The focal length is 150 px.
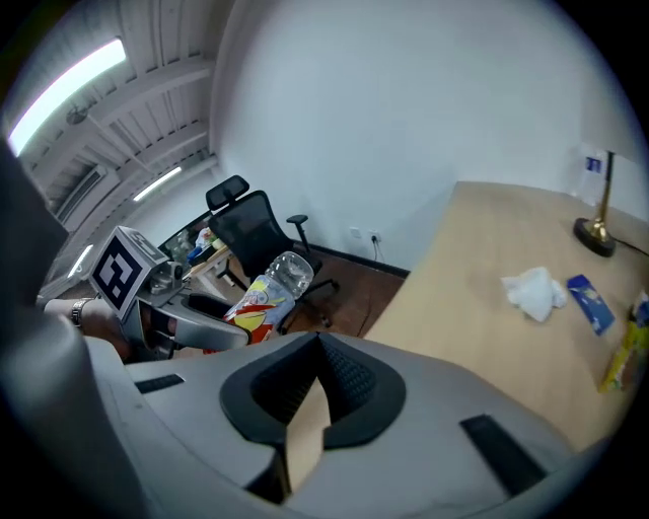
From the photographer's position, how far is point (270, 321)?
169 mm

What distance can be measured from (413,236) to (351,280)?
65.6cm

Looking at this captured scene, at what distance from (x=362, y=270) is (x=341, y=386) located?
1368mm

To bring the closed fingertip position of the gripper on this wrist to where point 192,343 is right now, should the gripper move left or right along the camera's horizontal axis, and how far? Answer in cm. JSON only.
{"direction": "left", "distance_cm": 12.2}

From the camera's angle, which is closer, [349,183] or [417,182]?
[417,182]

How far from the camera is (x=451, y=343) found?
0.136 metres

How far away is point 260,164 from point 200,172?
2.605 metres

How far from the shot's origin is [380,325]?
198 millimetres

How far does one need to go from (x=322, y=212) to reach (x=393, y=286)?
887 mm

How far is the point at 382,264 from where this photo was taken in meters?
1.236

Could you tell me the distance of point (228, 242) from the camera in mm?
1010

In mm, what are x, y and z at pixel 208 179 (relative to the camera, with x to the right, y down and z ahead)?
(-2700, -1884, 2901)

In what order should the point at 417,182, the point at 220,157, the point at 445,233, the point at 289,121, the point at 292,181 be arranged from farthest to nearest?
the point at 220,157 → the point at 292,181 → the point at 289,121 → the point at 417,182 → the point at 445,233

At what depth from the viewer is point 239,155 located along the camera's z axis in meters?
1.816

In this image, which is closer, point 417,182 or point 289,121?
point 417,182

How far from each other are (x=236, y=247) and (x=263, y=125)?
1.175 m

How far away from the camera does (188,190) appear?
2.712 metres

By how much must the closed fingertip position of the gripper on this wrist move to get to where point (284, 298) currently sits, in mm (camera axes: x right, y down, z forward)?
(-40, -4, 77)

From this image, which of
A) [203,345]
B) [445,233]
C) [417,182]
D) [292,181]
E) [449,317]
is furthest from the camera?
[292,181]

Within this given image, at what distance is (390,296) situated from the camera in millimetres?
1065

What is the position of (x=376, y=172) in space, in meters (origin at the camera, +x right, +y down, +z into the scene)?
(0.312, -0.494, 0.779)

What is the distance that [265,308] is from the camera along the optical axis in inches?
6.65

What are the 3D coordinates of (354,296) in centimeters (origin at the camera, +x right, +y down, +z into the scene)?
(25.9, 30.1, 119.2)

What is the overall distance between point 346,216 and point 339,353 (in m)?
1.201

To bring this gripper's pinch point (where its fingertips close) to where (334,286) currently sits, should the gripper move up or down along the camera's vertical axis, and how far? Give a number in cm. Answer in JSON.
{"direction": "down", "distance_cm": 18.8}

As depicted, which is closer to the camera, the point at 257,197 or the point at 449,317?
the point at 449,317

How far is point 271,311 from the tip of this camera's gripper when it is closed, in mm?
85
